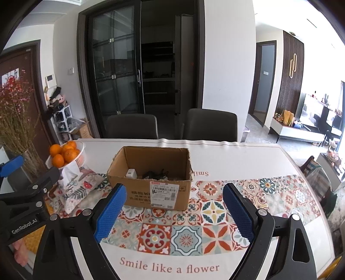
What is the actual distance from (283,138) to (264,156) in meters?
2.187

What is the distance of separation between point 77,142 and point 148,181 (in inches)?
24.55

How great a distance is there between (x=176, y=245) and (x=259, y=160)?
0.582 metres

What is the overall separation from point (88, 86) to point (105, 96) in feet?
1.043

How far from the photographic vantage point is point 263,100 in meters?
3.131

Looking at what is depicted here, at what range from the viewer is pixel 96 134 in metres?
1.813

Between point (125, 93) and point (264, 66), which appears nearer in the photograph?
point (125, 93)

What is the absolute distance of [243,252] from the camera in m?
0.267

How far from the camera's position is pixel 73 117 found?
62.47 inches

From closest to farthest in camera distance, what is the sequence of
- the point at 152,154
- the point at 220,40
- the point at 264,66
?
the point at 152,154 → the point at 220,40 → the point at 264,66

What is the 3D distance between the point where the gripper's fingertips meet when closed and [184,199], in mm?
264

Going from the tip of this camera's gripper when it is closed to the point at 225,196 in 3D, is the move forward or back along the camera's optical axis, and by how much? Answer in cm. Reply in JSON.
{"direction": "back", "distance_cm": 2.6}

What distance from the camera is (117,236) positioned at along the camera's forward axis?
0.322 m

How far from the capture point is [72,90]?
4.421 feet

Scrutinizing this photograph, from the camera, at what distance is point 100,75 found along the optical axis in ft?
4.440

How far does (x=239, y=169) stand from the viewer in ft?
1.849

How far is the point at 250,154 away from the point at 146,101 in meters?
3.260

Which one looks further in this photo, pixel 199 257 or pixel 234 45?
pixel 234 45

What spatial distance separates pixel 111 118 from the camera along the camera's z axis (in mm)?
815

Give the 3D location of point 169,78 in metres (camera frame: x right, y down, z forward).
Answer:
(-0.109, -1.792, 3.051)

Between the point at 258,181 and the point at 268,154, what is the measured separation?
260 mm

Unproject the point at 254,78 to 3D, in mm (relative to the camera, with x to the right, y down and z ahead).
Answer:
(2231, -1941, 2817)

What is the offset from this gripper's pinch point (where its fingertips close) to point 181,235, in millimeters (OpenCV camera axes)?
(20, 227, 208)

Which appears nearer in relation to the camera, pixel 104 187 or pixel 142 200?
pixel 142 200

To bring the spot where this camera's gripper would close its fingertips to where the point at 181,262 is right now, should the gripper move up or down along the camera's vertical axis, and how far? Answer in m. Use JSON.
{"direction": "down", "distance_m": 0.279}

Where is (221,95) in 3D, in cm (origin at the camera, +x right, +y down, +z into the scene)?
(54.2, -61.3, 137.4)

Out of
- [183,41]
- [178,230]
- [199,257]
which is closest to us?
[199,257]
